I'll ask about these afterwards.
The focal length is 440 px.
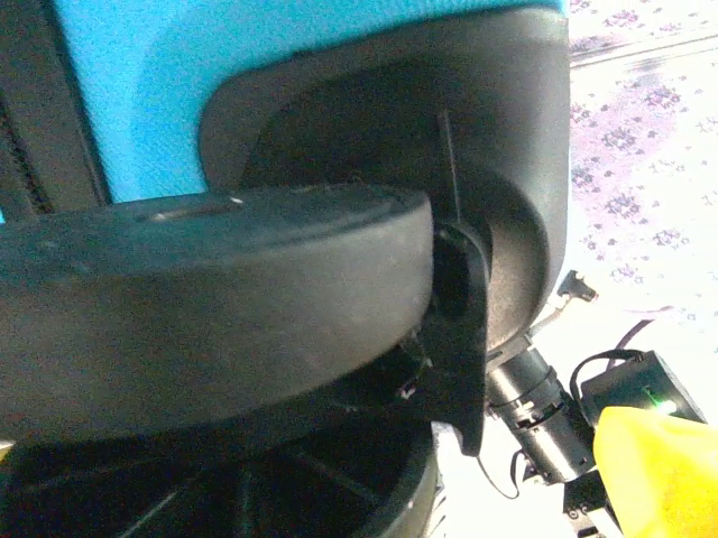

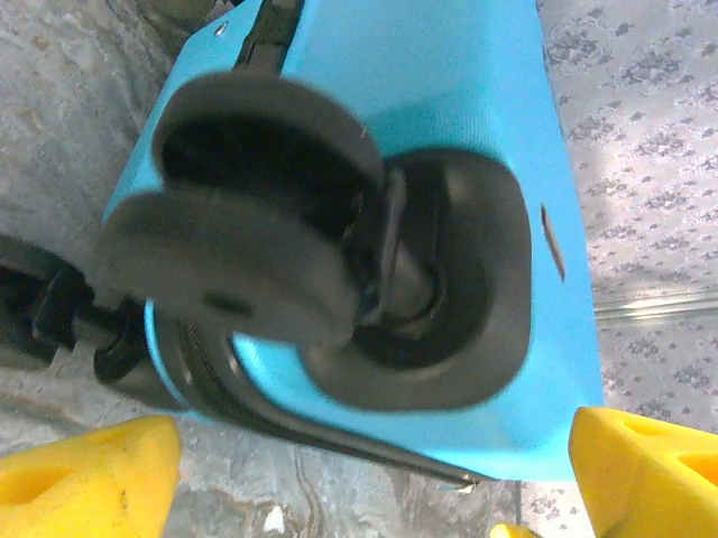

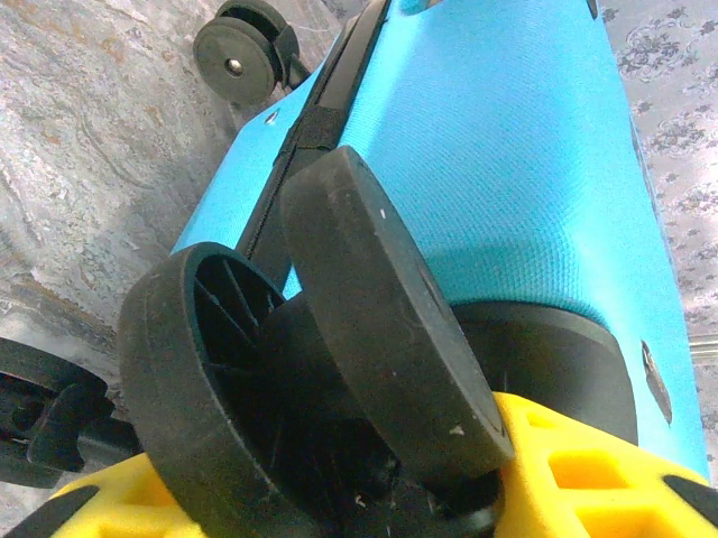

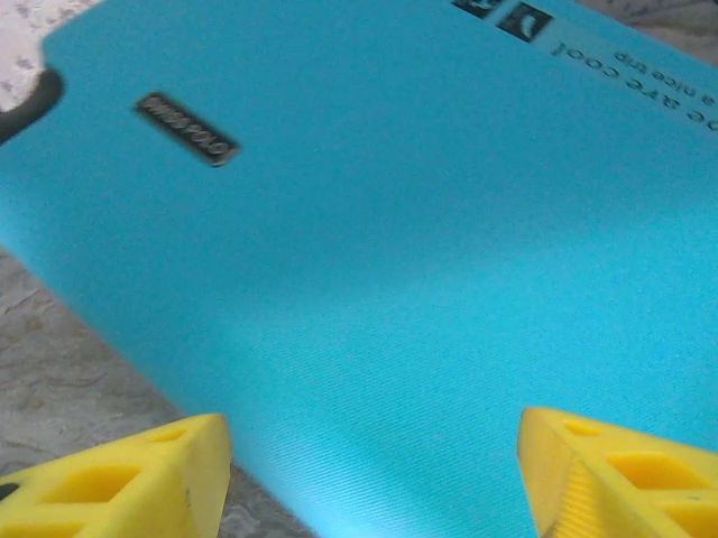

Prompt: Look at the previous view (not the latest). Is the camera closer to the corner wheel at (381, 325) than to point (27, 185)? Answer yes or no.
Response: Yes.

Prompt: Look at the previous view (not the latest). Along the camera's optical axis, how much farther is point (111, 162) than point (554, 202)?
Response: 13.4 cm.

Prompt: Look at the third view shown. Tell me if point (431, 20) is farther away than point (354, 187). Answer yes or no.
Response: Yes.

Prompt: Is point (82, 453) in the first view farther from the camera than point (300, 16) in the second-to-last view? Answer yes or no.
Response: No.

